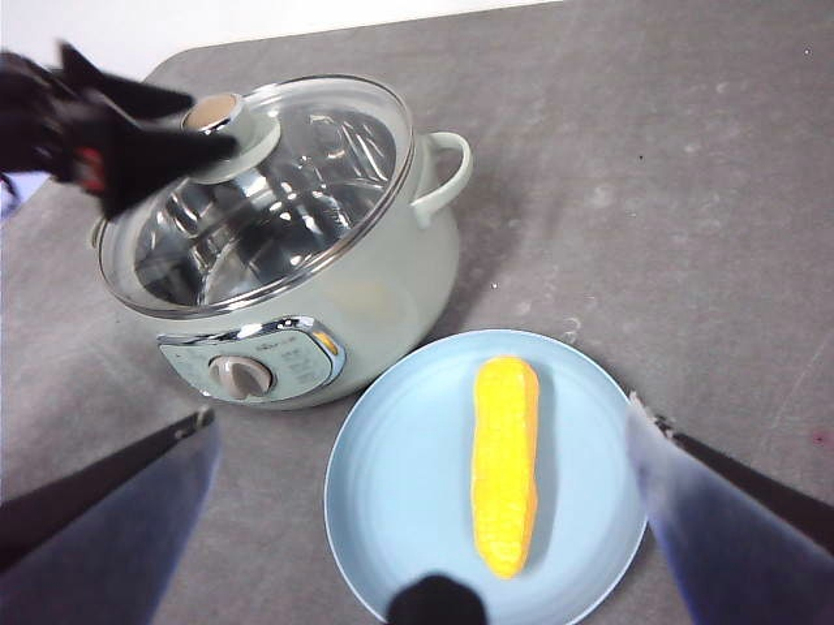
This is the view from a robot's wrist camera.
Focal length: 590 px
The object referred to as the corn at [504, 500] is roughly 13.1 cm long.
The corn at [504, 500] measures 3.6 cm across.
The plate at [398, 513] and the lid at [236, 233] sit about 27.2 cm from each other.
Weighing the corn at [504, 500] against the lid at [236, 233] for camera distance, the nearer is the corn.
